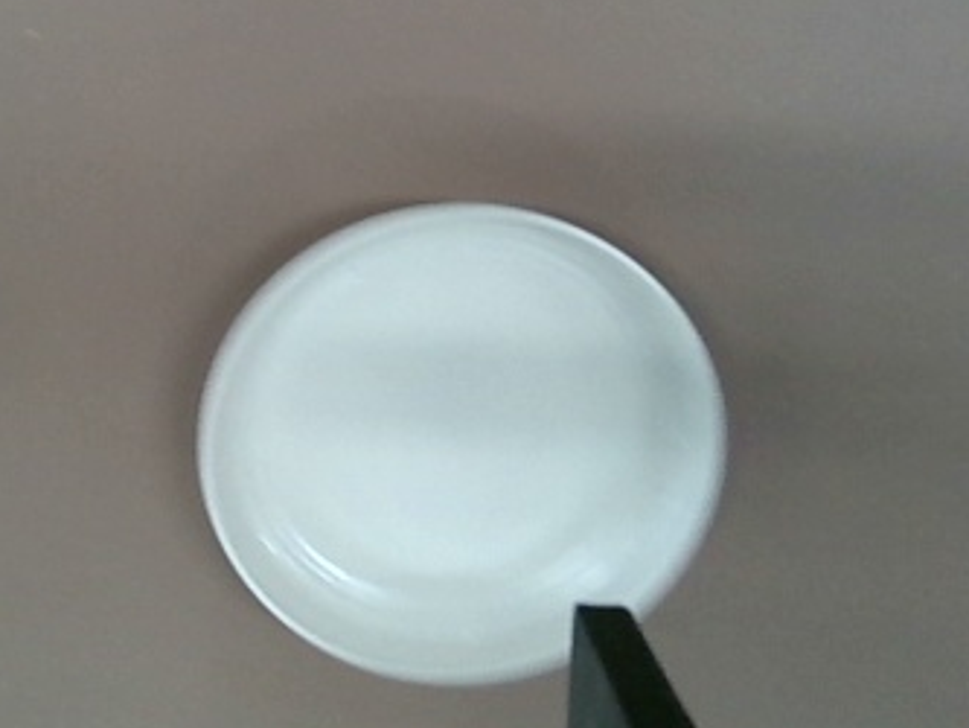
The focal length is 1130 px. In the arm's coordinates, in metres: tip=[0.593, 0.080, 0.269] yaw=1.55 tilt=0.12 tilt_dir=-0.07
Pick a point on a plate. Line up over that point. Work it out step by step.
Plate: pixel (464, 406)
Spot straight below the gripper: (291, 212)
Offset right in the image: about 0.066 m
Offset up in the image: about -0.079 m
Image right, in the arm's axes = (cos(yaw), sin(yaw)) = (cos(1.55), sin(1.55)) = (0.021, 1.000)
Image up, in the arm's axes = (-sin(yaw), cos(yaw)) = (-1.000, 0.021)
Move = offset right * image right + offset up * image up = 0.066 * (0.021, 1.000) + (-0.079) * (-1.000, 0.021) = (0.080, 0.064) m
Target = tip + move = (0.593, 0.080) + (0.080, 0.064) = (0.673, 0.144) m
Distance to move = sqrt(0.080^2 + 0.064^2) = 0.102 m
Already lined up (within 0.02 m)? 0.102 >= 0.02, so no
